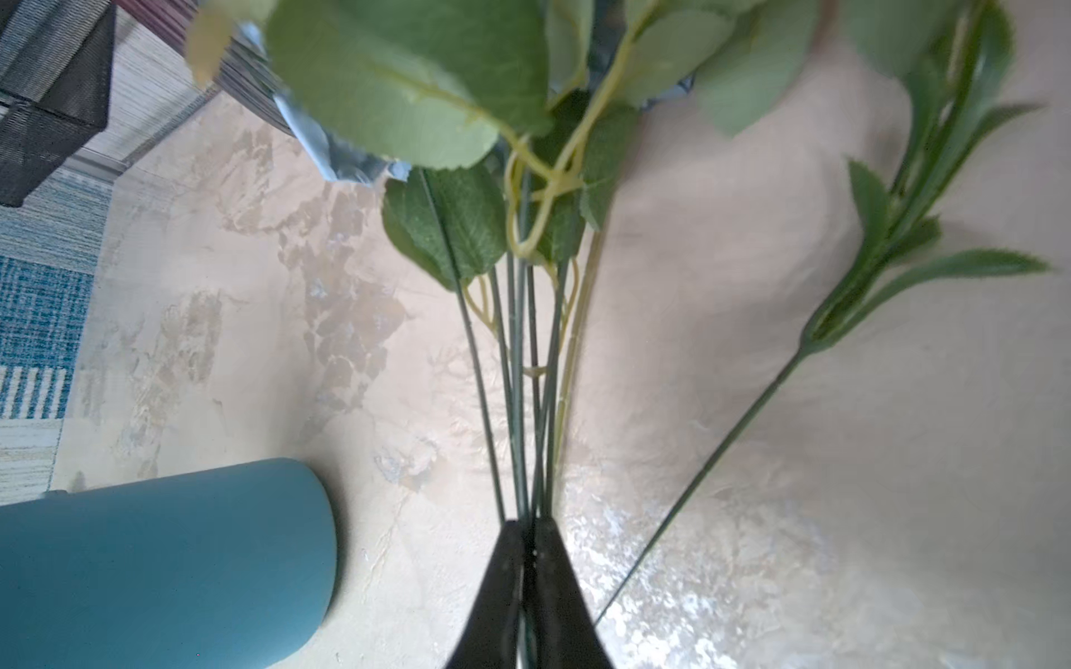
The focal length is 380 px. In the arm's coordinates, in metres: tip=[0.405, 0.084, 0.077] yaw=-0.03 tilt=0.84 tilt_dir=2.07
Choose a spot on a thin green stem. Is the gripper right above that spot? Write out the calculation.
Thin green stem: at (801, 354)
Where the gripper would land: (609, 504)
Error right in the picture ≈ 0.069 m
Error up in the picture ≈ 0.049 m
Picture right, in the arm's axes = (cos(yaw), sin(yaw)) = (cos(-0.03), sin(-0.03)) = (1.000, -0.030)
Picture up, in the arm's axes = (-sin(yaw), cos(yaw)) = (0.030, 1.000)
Move = error right × picture right + error up × picture up = 0.069 × (1.000, -0.030) + 0.049 × (0.030, 1.000) = (0.070, 0.047) m
Target = tip + move = (0.405, 0.084) + (0.070, 0.047) = (0.475, 0.131) m
Distance to move = √(0.070² + 0.047²) = 0.084 m
Lined up (within 0.02 m)? 0.084 ≥ 0.02, so no
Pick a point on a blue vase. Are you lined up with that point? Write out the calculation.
Blue vase: at (169, 572)
Where the gripper would land: (609, 504)
Error right in the picture ≈ -0.163 m
Error up in the picture ≈ -0.028 m
Picture right, in the arm's axes = (cos(yaw), sin(yaw)) = (cos(-0.03), sin(-0.03)) = (1.000, -0.030)
Picture up, in the arm's axes = (-sin(yaw), cos(yaw)) = (0.030, 1.000)
Move = error right × picture right + error up × picture up = -0.163 × (1.000, -0.030) + (-0.028) × (0.030, 1.000) = (-0.164, -0.023) m
Target = tip + move = (0.405, 0.084) + (-0.164, -0.023) = (0.241, 0.061) m
Distance to move = √((-0.164)² + (-0.023)²) = 0.166 m
Lined up (within 0.02 m)? 0.166 ≥ 0.02, so no
